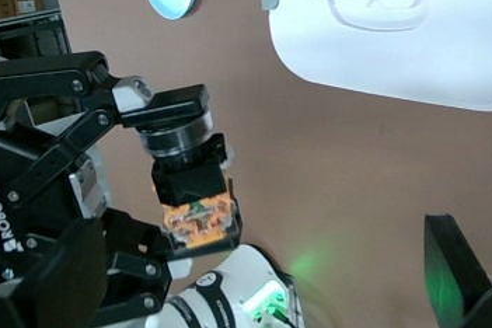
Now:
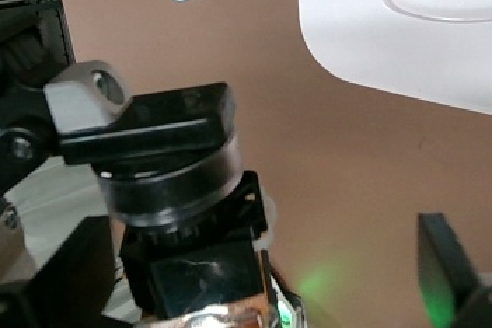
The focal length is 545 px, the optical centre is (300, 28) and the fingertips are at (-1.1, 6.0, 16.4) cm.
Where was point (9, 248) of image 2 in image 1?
[89, 180]
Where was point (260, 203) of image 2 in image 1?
[223, 148]
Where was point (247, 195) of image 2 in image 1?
[217, 144]
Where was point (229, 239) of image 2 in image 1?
[207, 163]
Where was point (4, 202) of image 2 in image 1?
[86, 154]
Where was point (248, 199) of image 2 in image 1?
[218, 146]
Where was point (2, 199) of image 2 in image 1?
[86, 151]
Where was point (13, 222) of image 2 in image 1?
[90, 165]
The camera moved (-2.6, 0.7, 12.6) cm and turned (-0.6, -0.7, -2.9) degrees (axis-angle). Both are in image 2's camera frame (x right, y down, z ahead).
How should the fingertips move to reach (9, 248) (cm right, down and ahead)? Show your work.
In image 1: (89, 180)
Lens distortion: small
Corrected for the turn = (89, 180) rotated by (0.6, 0.7, 2.9) degrees = (90, 163)
Shift in y = 163 - 248 = -85 px
Pixels from centre = 163 - 28 = 135 px
Depth = (focal length · move down - pixels from centre · move ahead) / shift = (545 · 0.7 - 135 · 12.6) / (-85) = (381.5 - 1701) / (-85) = -1319.5 / (-85) = 15.5 cm
Right of the camera = (x - centre x) · depth / focal length = (9 - 300) · 15.5 / 545 = -8.3 cm
Down from the camera = (y - centre y) · depth / focal length = (248 - 28) · 15.5 / 545 = 6.3 cm
From the fingertips = (right, down, depth) - fingertips = (-8.3, 6.3, 15.5) - (-1.1, 6.0, 16.4) = (-7.2, 0.3, -0.9) cm
If I closed now, would that point be between the fingertips? no
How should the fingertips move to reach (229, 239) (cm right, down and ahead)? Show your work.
In image 1: (207, 163)
Lens distortion: small
Corrected for the turn = (207, 163) rotated by (0.6, 0.7, 2.9) degrees = (208, 152)
Shift in y = 152 - 239 = -87 px
Pixels from centre = 152 - 28 = 124 px
Depth = (focal length · move down - pixels from centre · move ahead) / shift = (545 · 0.7 - 124 · 12.6) / (-87) = (381.5 - 1562.4) / (-87) = -1180.9 / (-87) = 13.6 cm
Right of the camera = (x - centre x) · depth / focal length = (229 - 300) · 13.6 / 545 = -1.8 cm
Down from the camera = (y - centre y) · depth / focal length = (239 - 28) · 13.6 / 545 = 5.3 cm
From the fingertips = (right, down, depth) - fingertips = (-1.8, 5.3, 13.6) - (-1.1, 6.0, 16.4) = (-0.7, -0.7, -2.8) cm
If I closed now, would that point be between the fingertips? maybe
